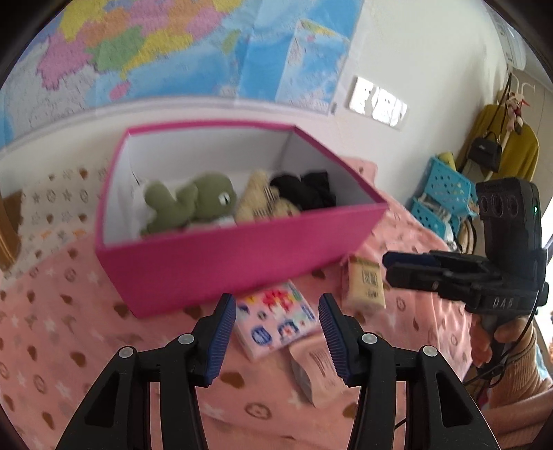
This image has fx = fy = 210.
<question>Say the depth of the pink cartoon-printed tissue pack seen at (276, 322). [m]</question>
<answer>0.179m from the camera.</answer>
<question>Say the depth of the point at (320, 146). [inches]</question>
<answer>The depth is 12.1in.</answer>
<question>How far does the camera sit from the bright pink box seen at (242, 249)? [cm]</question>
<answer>Its depth is about 15.8cm.</answer>
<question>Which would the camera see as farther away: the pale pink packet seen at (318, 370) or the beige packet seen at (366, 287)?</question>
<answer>The beige packet is farther.</answer>
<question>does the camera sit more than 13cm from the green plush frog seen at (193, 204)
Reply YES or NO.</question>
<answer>YES.</answer>
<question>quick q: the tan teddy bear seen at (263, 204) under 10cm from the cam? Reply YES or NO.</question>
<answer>NO.</answer>
